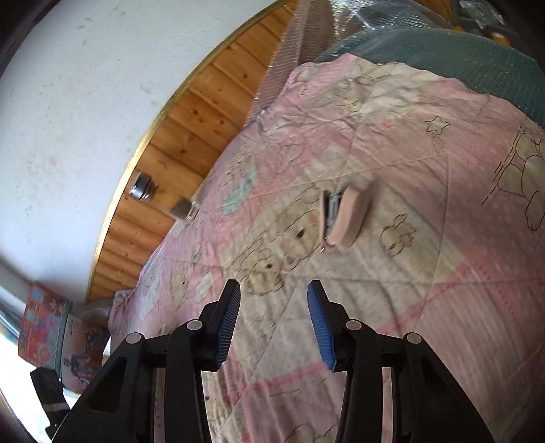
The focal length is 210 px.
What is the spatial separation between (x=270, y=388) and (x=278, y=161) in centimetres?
31.9

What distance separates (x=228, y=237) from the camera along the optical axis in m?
0.344

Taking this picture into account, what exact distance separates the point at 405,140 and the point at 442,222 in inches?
4.04

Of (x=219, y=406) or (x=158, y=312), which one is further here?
(x=158, y=312)

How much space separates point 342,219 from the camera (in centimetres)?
17.6

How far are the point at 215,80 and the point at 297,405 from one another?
2.134ft

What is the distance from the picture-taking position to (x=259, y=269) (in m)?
0.256

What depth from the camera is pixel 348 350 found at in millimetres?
68

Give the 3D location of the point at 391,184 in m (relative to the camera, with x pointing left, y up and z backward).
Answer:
(-0.112, 0.044, -0.172)

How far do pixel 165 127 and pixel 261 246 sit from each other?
459 mm

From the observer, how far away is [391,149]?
0.185 metres

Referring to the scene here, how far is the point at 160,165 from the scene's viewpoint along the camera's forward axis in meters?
0.533

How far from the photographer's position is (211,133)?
1.734 ft

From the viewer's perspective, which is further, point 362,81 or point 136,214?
point 136,214

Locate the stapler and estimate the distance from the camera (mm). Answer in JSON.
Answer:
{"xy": [344, 218], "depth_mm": 175}

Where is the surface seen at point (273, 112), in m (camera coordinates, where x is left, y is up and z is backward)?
(-0.003, 0.294, -0.460)

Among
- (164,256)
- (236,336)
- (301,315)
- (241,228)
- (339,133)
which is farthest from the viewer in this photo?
(164,256)

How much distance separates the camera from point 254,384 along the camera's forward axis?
7.12 inches
